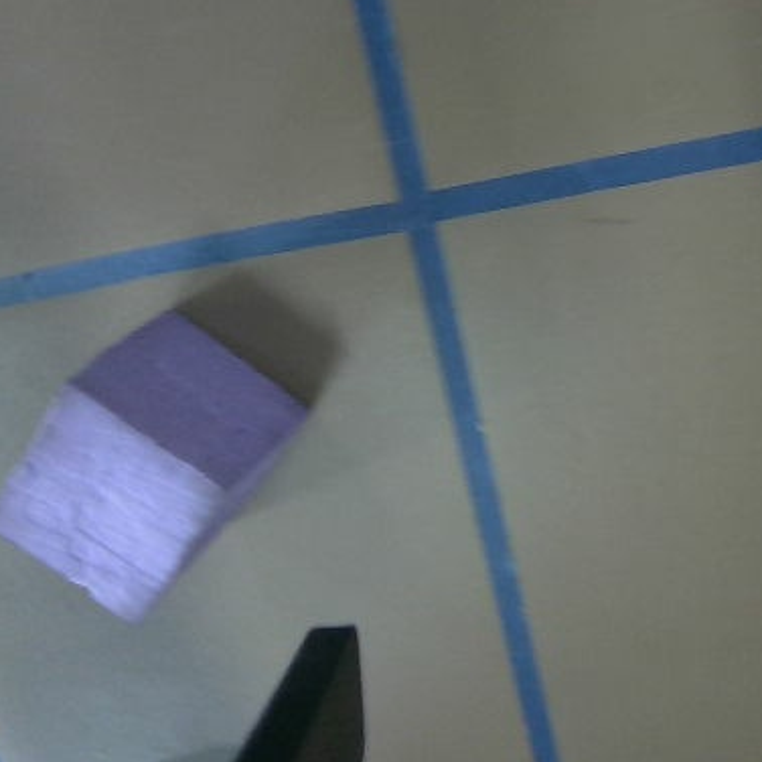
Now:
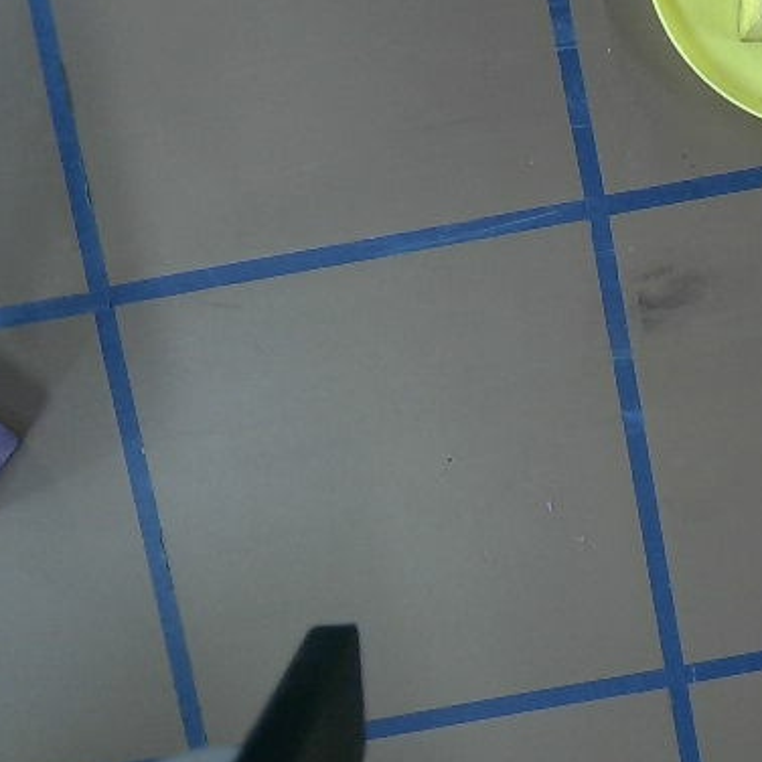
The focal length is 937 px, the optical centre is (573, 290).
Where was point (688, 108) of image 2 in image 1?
out of view
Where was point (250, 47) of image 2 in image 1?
out of view
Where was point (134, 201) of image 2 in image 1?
[465, 56]
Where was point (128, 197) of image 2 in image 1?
[456, 50]
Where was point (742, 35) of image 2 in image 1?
out of view
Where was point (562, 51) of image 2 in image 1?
out of view
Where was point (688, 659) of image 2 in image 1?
out of view
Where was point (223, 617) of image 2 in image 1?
[593, 642]
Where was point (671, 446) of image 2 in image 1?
out of view
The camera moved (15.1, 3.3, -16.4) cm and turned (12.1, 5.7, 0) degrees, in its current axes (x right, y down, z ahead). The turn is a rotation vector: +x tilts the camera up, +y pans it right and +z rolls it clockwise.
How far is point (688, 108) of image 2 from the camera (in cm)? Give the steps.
In image 1: out of view, so can't triangulate
Depth ~ 45.1 cm
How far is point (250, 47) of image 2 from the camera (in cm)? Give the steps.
In image 1: out of view, so can't triangulate
Depth ~ 44.6 cm
